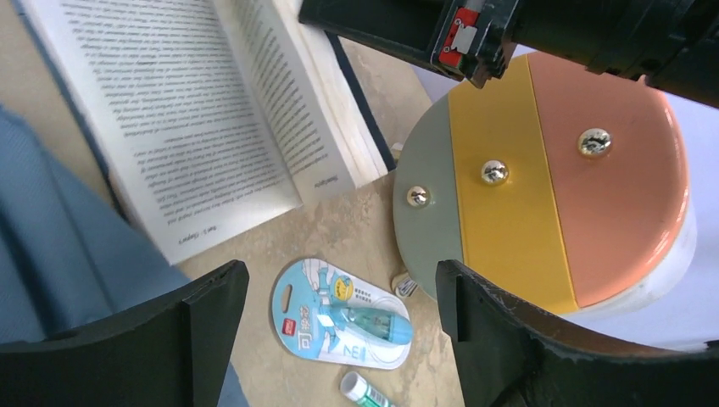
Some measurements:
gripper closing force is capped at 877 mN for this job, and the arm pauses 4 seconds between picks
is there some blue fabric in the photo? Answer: yes, there is
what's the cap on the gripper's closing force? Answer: it's capped at 877 mN.
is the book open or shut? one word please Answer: open
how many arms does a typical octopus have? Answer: a typical octopus has eight arms.
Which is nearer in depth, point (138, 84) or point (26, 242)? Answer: point (26, 242)
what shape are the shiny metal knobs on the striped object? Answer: they're round.
